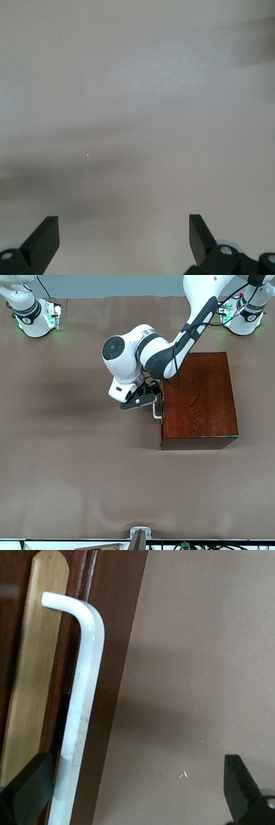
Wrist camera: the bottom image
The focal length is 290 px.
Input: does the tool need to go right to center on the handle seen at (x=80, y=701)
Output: no
